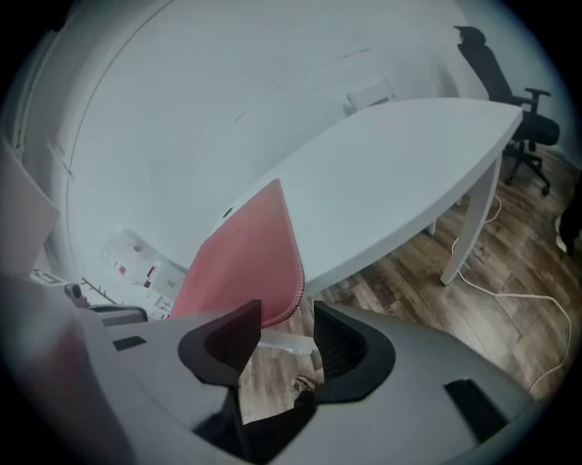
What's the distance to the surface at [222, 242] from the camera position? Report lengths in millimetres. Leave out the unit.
330
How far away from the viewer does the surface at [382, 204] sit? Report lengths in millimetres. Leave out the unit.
111
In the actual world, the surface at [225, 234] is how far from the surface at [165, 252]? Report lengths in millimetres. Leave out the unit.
957
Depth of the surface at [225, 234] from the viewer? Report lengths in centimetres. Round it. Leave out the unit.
36
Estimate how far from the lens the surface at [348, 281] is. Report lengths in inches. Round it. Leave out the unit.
32
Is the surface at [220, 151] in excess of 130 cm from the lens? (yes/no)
no
